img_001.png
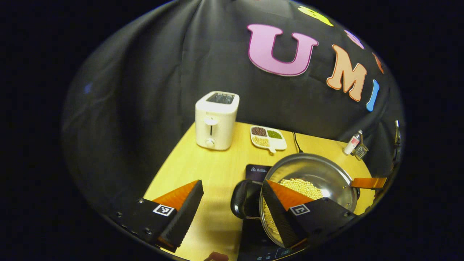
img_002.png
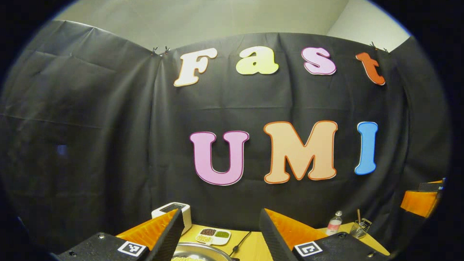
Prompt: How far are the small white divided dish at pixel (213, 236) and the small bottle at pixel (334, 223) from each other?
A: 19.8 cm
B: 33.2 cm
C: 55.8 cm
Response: C

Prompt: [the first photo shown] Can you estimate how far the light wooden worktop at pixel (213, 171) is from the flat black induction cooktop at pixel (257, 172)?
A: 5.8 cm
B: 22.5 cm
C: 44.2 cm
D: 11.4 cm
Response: D

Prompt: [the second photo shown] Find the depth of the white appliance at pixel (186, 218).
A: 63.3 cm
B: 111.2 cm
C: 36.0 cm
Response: A

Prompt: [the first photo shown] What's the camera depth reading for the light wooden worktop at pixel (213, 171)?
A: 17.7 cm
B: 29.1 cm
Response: B

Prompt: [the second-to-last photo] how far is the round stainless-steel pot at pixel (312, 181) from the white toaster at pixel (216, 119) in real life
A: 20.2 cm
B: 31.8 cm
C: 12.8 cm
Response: B

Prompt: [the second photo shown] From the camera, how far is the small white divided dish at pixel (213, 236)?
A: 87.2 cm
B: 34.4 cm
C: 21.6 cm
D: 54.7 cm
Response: D

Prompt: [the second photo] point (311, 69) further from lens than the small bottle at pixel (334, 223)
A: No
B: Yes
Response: B

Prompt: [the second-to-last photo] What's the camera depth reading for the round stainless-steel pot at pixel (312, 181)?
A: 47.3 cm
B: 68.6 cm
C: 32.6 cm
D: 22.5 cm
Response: D

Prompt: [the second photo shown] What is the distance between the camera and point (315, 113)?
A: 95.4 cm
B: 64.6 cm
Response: B

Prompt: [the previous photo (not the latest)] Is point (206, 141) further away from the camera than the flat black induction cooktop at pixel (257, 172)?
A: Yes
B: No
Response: A

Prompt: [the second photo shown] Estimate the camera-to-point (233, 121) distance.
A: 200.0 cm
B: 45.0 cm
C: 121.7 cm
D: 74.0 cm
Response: D

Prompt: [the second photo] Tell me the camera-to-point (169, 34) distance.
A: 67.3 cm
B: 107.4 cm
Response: B

